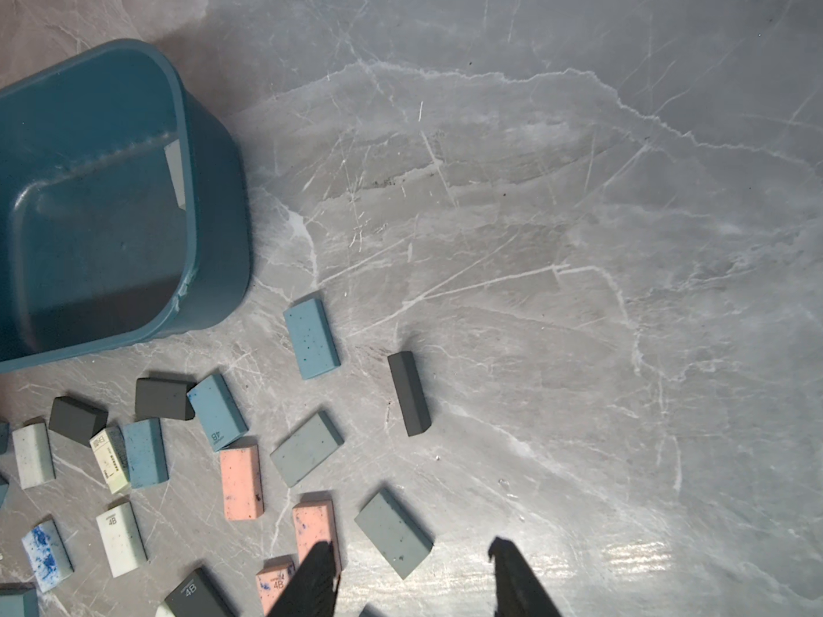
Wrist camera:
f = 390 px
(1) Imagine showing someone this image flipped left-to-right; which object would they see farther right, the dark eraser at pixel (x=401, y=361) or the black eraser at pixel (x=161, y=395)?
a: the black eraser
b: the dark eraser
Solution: a
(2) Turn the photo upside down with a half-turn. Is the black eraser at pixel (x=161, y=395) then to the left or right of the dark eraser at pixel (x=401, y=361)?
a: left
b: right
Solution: b
